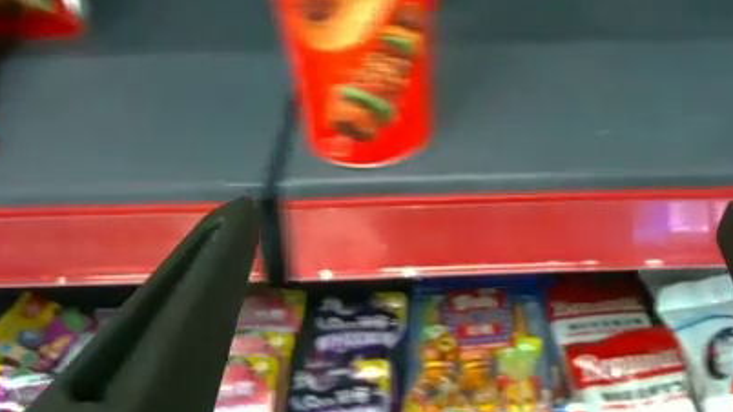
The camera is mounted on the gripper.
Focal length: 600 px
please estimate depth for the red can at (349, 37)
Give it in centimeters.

25.3 centimeters

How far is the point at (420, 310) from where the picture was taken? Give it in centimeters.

67.5 centimeters

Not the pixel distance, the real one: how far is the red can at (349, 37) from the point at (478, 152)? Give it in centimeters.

8.8 centimeters

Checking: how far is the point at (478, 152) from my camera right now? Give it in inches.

11.7 inches

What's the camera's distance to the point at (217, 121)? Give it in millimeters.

338 millimeters

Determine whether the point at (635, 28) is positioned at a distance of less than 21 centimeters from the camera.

nope

